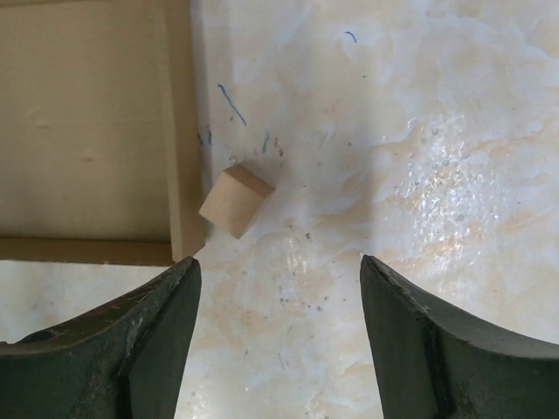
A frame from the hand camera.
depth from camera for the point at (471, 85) 170 mm
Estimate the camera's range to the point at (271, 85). 187 mm
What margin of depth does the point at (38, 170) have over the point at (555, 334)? 33 mm
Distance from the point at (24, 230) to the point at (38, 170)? 41 mm
